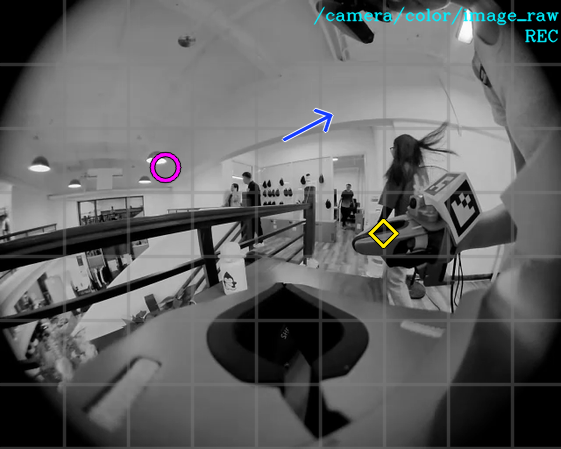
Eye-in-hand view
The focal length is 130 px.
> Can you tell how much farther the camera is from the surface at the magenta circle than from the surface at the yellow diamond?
3.23 meters
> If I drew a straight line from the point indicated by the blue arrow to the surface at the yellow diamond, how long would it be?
2.09 meters
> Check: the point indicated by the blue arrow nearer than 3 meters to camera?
yes
